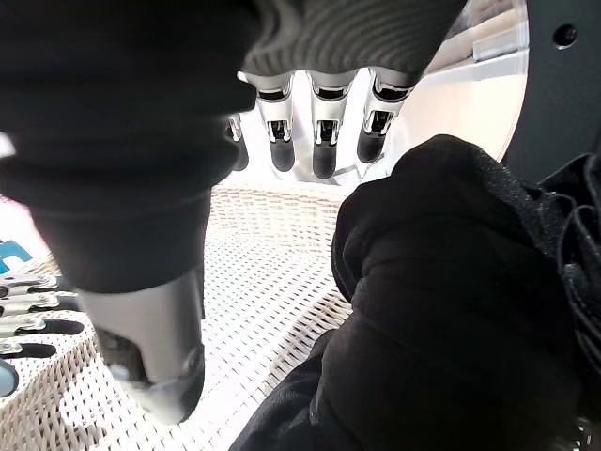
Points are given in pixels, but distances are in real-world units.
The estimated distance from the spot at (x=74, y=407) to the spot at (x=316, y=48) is three hundred ten millimetres.
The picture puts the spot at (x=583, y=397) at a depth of eighty-seven millimetres.
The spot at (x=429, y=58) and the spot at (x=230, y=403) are two hundred twenty-five millimetres apart.
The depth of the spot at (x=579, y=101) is one hundred seventy millimetres.
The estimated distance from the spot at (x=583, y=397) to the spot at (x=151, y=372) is one hundred twenty-six millimetres.
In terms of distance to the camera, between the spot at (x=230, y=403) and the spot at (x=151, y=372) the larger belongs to the spot at (x=230, y=403).
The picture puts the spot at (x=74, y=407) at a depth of two hundred forty-four millimetres.
